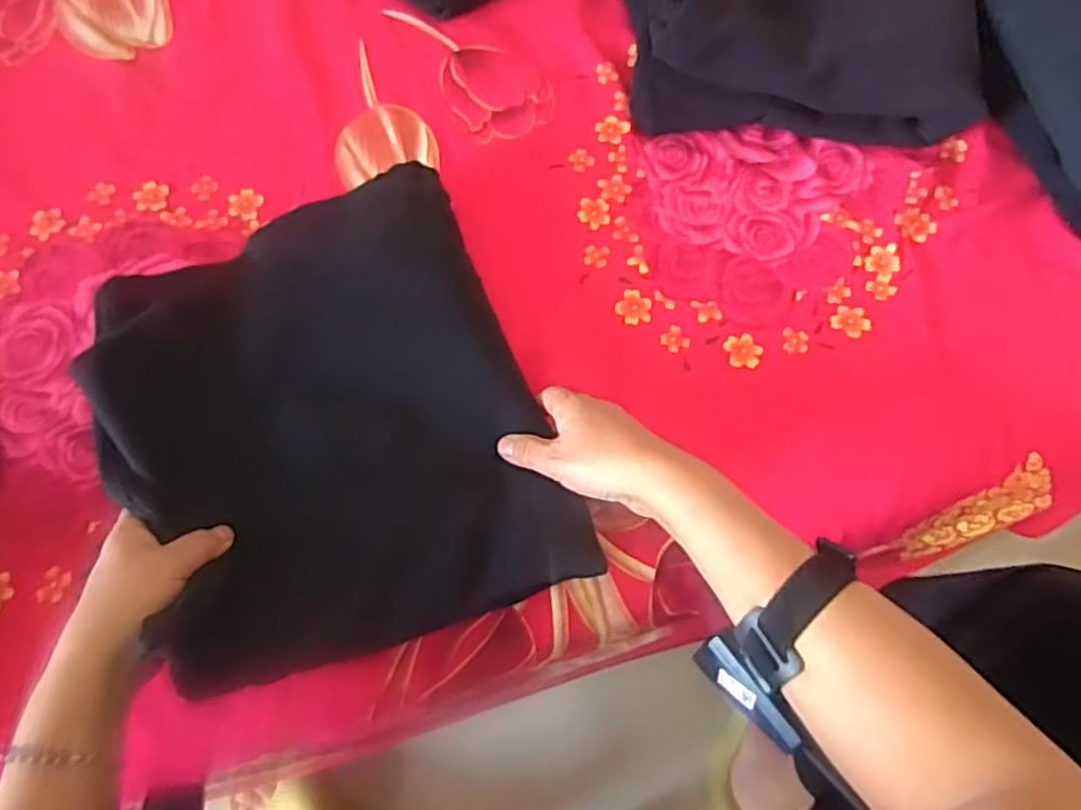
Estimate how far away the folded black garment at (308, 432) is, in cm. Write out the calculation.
Edge pixels: (266, 223), (415, 640)
Actual size: about 31.1 cm
Size in pixels = sqrt((415 - 266)^2 + (640 - 223)^2) = 443 px
Focal length: about 740 px
Depth = focal length * actual size / size in pixels = 740 * 31.1 / 443 = 52.0 cm
